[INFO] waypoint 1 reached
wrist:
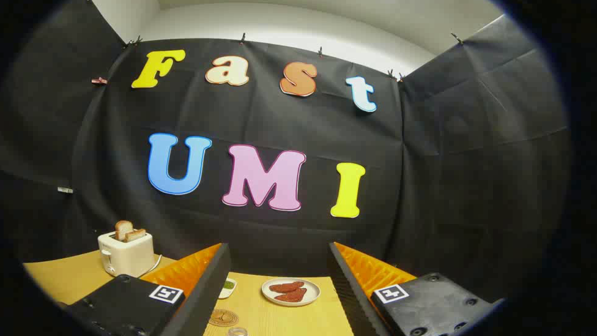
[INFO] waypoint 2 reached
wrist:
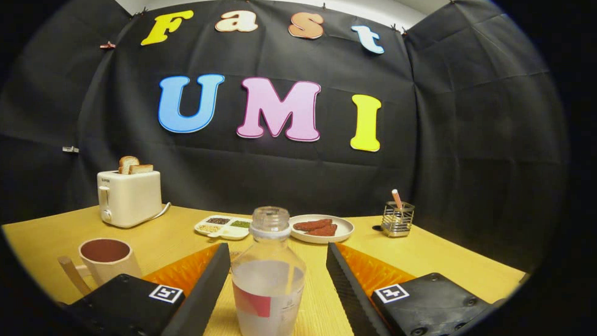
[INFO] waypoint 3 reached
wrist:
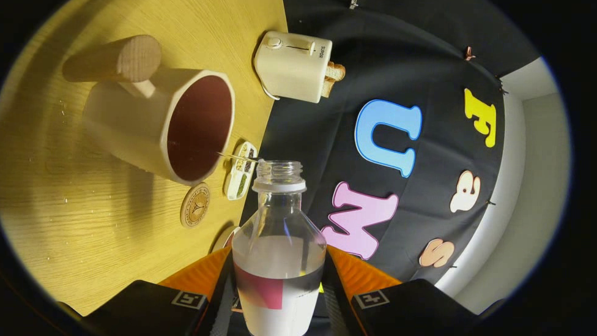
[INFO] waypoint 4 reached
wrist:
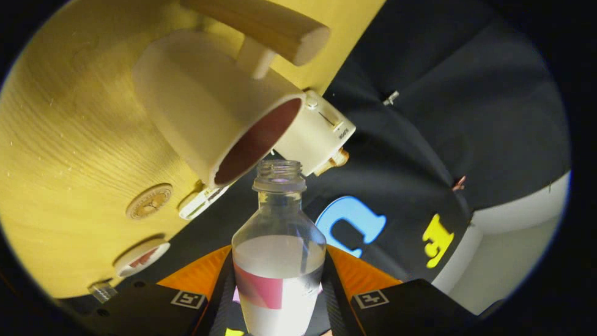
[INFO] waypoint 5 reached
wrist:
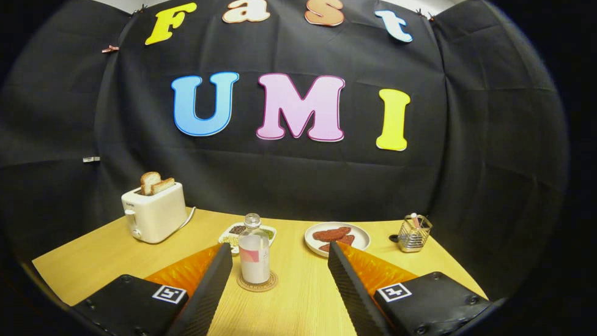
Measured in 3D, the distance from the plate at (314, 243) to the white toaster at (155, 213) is 44.7 cm.
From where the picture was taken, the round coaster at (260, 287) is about 32.4 cm away.
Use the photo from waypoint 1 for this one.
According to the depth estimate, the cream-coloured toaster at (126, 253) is 36.7 cm from the camera.
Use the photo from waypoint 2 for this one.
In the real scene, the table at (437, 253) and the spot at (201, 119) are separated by 92.5 cm, point to point.
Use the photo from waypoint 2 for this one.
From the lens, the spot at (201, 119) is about 71.0 cm away.
